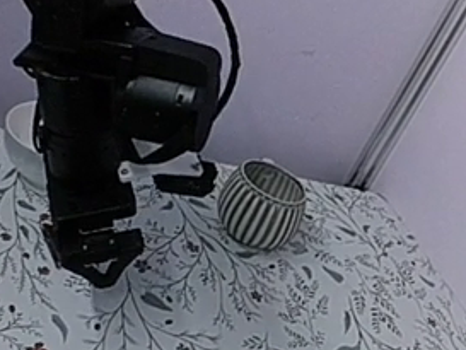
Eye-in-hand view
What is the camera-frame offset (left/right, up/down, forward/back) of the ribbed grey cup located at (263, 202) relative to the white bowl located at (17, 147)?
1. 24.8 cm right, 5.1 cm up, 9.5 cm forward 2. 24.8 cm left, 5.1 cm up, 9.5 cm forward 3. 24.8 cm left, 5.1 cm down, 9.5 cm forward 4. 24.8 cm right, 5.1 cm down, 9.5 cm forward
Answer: 4. 24.8 cm right, 5.1 cm down, 9.5 cm forward
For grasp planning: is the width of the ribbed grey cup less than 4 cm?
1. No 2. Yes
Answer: 1. No
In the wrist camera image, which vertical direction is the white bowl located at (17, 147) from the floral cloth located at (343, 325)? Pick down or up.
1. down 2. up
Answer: 2. up
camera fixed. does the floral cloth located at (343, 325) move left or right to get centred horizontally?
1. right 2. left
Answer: 2. left
